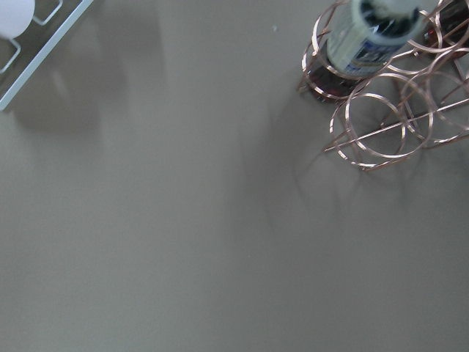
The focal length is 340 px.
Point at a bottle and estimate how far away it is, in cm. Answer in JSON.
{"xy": [371, 28], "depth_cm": 28.8}
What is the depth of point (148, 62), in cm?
47.3
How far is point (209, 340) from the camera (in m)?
0.420
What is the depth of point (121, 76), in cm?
47.0
